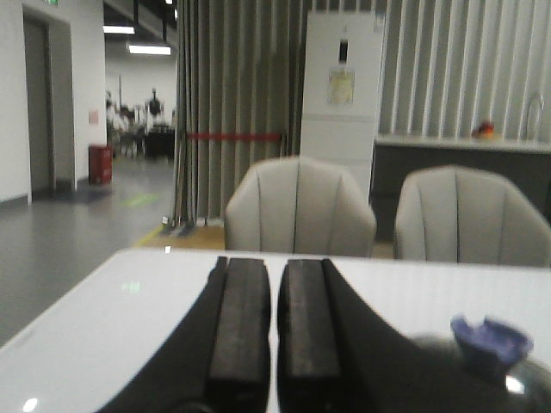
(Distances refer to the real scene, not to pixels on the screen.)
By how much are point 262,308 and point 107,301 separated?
62.4 cm

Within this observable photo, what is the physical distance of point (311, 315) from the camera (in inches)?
3.57

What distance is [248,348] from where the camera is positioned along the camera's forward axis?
0.08m

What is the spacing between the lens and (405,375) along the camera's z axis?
70mm

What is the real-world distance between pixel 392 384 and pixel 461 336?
30.1 cm

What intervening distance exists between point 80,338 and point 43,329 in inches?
2.17

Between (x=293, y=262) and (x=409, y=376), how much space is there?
0.04 meters

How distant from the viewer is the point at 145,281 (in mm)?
731

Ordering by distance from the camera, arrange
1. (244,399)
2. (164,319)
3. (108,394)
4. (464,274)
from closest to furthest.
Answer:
(244,399)
(108,394)
(164,319)
(464,274)

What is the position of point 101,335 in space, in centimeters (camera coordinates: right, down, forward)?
(-23.0, 19.5, 56.0)

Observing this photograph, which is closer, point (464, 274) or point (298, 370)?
point (298, 370)

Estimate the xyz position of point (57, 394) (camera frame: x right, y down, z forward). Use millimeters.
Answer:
(-233, 221, 452)

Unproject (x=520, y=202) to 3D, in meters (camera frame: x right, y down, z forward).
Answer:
(0.752, 0.047, 1.311)

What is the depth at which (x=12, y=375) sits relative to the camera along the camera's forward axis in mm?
475

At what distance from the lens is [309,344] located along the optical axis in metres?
0.08

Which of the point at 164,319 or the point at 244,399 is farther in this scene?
the point at 164,319

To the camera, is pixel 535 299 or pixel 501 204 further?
pixel 501 204

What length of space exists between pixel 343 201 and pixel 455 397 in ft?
4.26

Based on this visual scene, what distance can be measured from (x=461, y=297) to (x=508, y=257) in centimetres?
67.4

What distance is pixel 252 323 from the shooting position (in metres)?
0.09

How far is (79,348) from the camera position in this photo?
1.744ft

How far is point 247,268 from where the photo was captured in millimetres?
105

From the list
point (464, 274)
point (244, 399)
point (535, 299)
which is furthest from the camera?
point (464, 274)
